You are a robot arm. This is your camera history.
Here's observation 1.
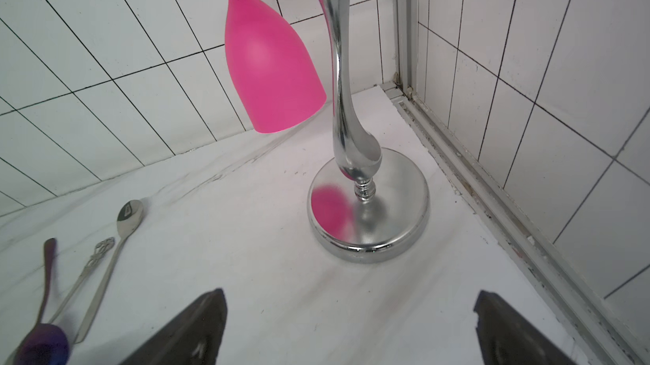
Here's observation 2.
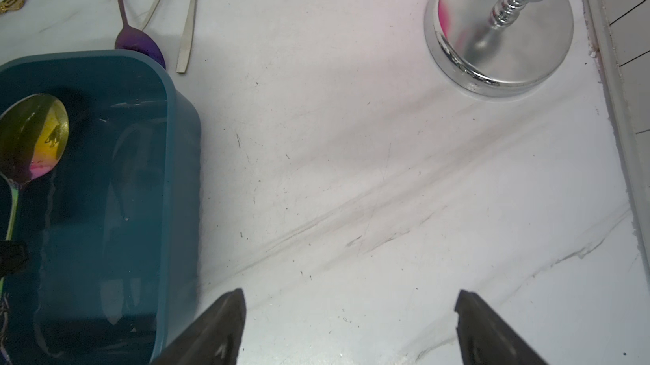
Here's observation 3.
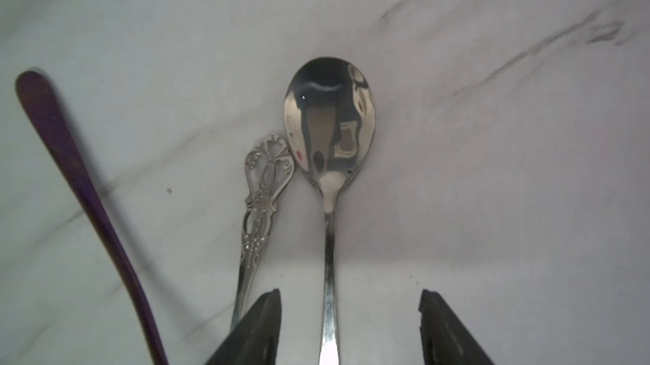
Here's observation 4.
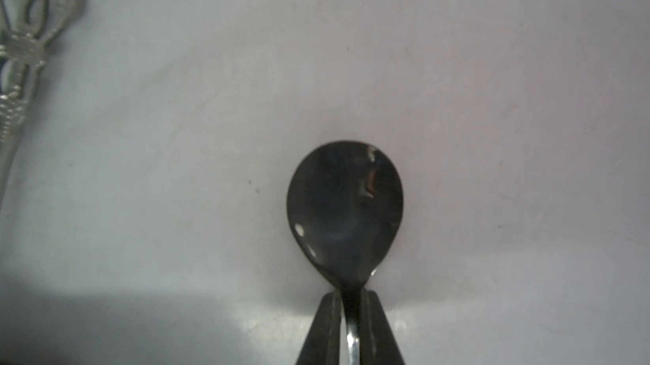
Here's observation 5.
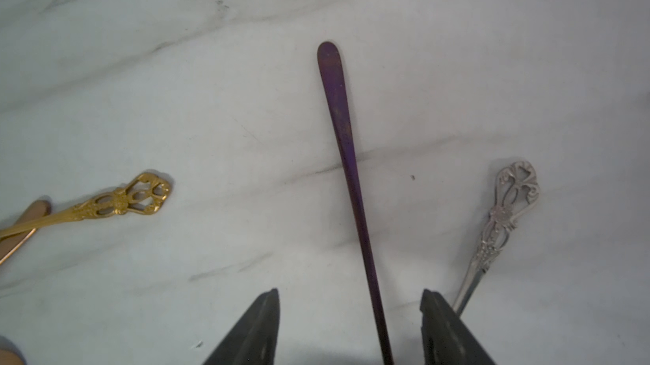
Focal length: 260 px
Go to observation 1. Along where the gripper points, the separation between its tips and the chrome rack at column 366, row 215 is 17 centimetres.
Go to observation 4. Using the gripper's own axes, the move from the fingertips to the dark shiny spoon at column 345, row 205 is 0 centimetres left, 4 centimetres up and 0 centimetres forward.
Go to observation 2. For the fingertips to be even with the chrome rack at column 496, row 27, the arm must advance 23 centimetres.
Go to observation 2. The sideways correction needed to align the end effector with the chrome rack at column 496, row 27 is 15 centimetres right.
